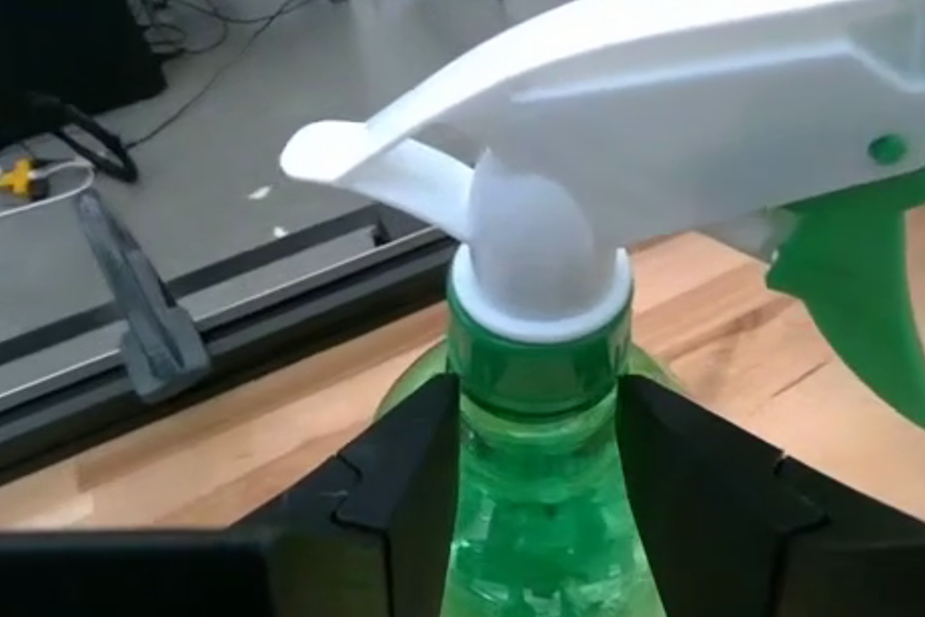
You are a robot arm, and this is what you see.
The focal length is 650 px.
[request] Which vertical direction in the frame gets the green handle at (841, 257) over to the spray bottle at (711, 101)?
[A] up
[B] down
[reply] A
[request] right or left: gripper position relative to the green handle at (841, 257) in the photo?
[A] right
[B] left
[reply] B
[request] Keeping the spray bottle at (711, 101) fixed, does the gripper need to slide rightward to come in line with it?
[A] No
[B] Yes
[reply] B
